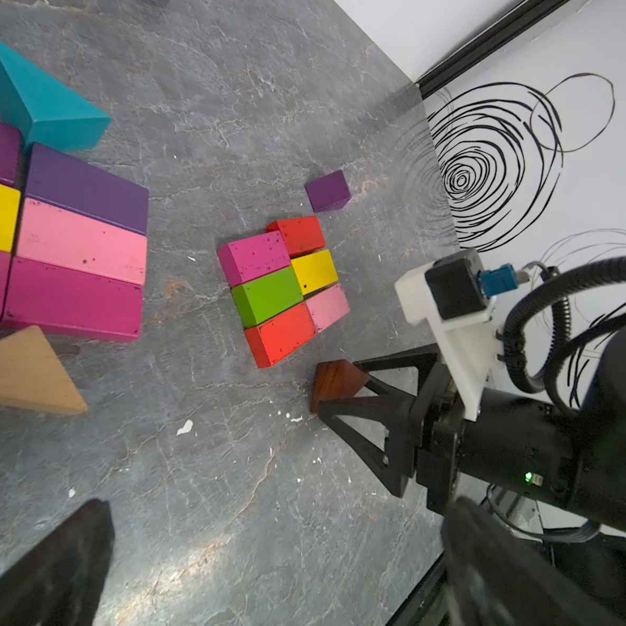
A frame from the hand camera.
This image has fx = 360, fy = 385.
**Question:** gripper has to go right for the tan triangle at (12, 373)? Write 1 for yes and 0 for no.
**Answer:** 0

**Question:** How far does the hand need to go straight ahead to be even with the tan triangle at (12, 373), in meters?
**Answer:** 0.05 m

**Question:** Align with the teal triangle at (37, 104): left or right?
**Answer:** Left

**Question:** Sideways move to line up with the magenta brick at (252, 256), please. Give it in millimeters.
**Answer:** Left 17 mm

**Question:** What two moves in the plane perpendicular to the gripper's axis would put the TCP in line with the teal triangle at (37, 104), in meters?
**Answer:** Left 0.11 m, up 0.09 m

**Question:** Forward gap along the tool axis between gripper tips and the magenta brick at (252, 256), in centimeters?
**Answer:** 19 cm

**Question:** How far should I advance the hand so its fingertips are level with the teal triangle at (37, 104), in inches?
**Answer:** 5 in

